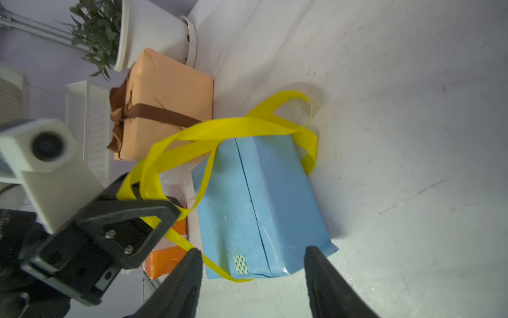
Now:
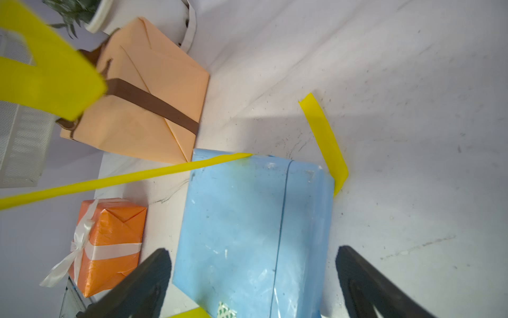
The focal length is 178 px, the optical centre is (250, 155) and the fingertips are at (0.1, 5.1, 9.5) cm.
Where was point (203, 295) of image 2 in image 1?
[223, 260]
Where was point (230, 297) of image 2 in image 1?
[237, 246]
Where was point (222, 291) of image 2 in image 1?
[232, 247]
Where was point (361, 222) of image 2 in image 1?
[358, 182]
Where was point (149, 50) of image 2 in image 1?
[157, 73]
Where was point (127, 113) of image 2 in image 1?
[151, 129]
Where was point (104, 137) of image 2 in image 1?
[138, 152]
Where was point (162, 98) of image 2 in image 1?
[175, 110]
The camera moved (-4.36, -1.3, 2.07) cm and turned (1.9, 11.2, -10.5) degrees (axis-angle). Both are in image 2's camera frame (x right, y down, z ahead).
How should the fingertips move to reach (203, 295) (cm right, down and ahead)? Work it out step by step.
Match in image 1: (223, 260)
Lens distortion: small
Without the rotation = (223, 260) rotated by (-1.9, -11.2, 10.5) degrees = (164, 264)
Shift in x = 164 - 203 = -39 px
Pixels from centre = 164 - 250 = -86 px
Depth = (focal length × move right - pixels from centre × move ahead) / shift = (178 × (-4.36) - (-86) × 2.07) / (-39) = (-776.08 - (-178.02)) / (-39) = -598.06 / (-39) = 15.3 cm
Right of the camera ≈ -4.0 cm
Down from the camera ≈ 11.2 cm
From the fingertips = (right, down, depth) - fingertips = (-4.0, 11.2, 15.3) - (0.1, 5.1, 9.5) = (-4.1, 6.1, 5.8) cm
Is that point where the fingertips would close? no
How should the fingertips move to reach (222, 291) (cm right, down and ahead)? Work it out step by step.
Match in image 1: (232, 247)
Lens distortion: small
Without the rotation = (232, 247) rotated by (-1.9, -11.2, 10.5) degrees = (177, 251)
Shift in x = 177 - 222 = -45 px
Pixels from centre = 177 - 250 = -73 px
Depth = (focal length × move right - pixels from centre × move ahead) / shift = (178 × (-4.36) - (-73) × 2.07) / (-45) = (-776.08 - (-151.11)) / (-45) = -624.97 / (-45) = 13.9 cm
Right of the camera ≈ -2.2 cm
Down from the camera ≈ 9.9 cm
From the fingertips = (right, down, depth) - fingertips = (-2.2, 9.9, 13.9) - (0.1, 5.1, 9.5) = (-2.3, 4.8, 4.4) cm
Is that point where the fingertips would close? no
